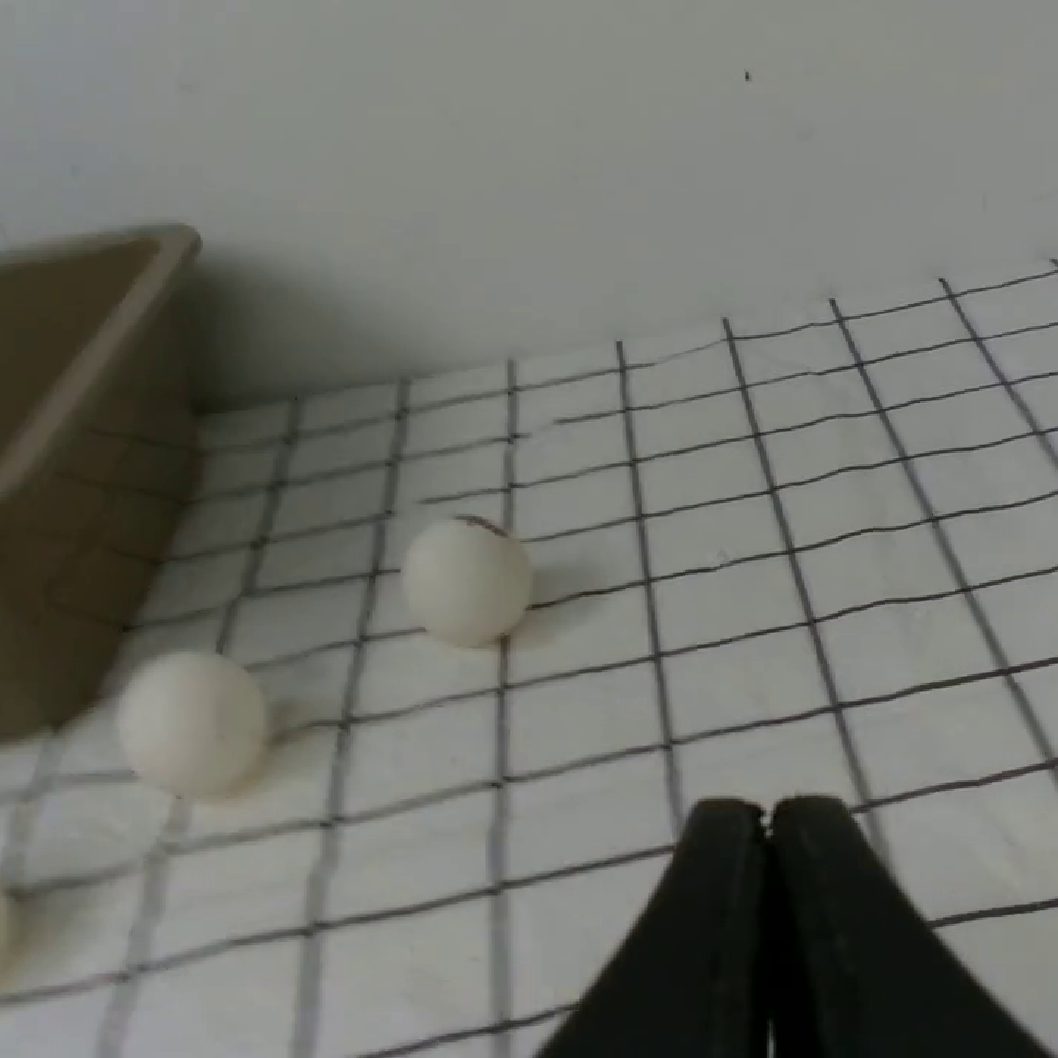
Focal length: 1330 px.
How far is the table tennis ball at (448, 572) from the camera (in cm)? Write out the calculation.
True size: about 4.0 cm
Edge pixels: (409, 553), (523, 610)
Size in the image = sqrt((523 - 409)^2 + (610 - 553)^2) = 127 px
Depth = focal length * true size / size in the image = 1330 * 4.0 / 127 = 41.9 cm
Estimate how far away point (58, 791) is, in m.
0.406
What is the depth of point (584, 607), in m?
0.432
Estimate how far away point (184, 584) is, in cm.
49.0
